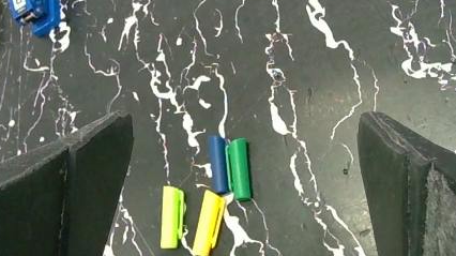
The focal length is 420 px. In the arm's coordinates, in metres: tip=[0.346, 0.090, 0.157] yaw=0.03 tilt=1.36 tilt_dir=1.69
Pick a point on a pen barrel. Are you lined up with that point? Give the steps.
Pen barrel: at (237, 153)
Going straight down, the gripper lands at: (338, 190)
Error right in the image ≈ -0.066 m
Error up in the image ≈ 0.029 m
Image right, in the arm's axes = (cos(yaw), sin(yaw)) = (cos(0.03), sin(0.03)) = (1.000, 0.030)
Image up, in the arm's axes = (-sin(yaw), cos(yaw)) = (-0.030, 1.000)
Move = error right × image right + error up × image up = -0.066 × (1.000, 0.030) + 0.029 × (-0.030, 1.000) = (-0.067, 0.027) m
Target = tip + move = (0.346, 0.090) + (-0.067, 0.027) = (0.279, 0.117) m
Distance to move = √((-0.067)² + 0.027²) = 0.072 m
Lined up (within 0.02 m)? 0.072 ≥ 0.02, so no
